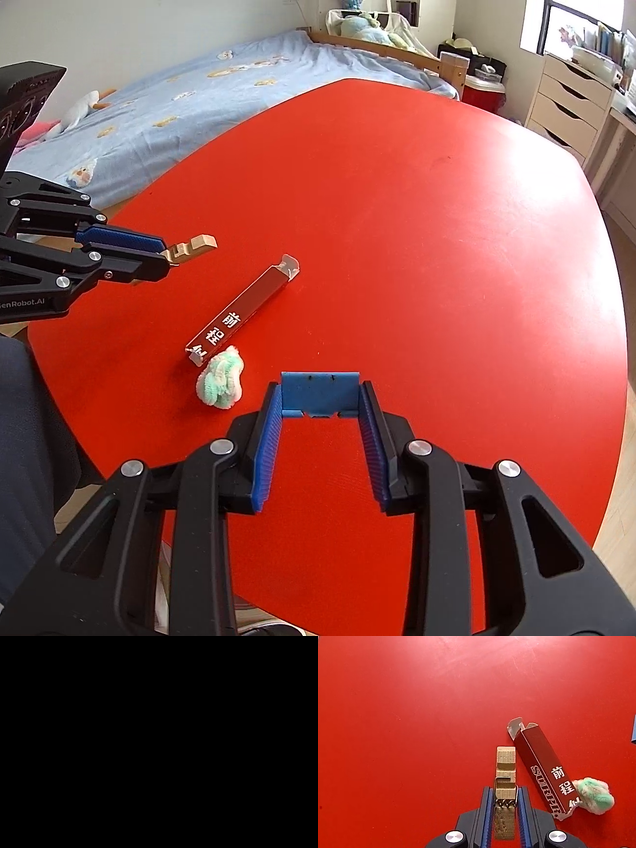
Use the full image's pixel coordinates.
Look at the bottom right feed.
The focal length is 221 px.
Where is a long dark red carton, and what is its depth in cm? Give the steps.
Pixel: (540, 770)
Edges: (531, 773), (558, 759)
Size in pixels = √((558 − 531)² + (773 − 759)²) = 30 px
Actual size ≈ 2.5 cm
Distance = focal length × actual size / size in pixels = 221 × 2.5 / 30 = 18.4 cm
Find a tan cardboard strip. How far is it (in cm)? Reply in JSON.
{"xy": [505, 777], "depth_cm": 12.6}
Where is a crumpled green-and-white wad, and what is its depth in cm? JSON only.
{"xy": [594, 795], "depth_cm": 15.5}
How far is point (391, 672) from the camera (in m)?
0.240
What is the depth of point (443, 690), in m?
0.225
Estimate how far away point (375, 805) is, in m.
0.159
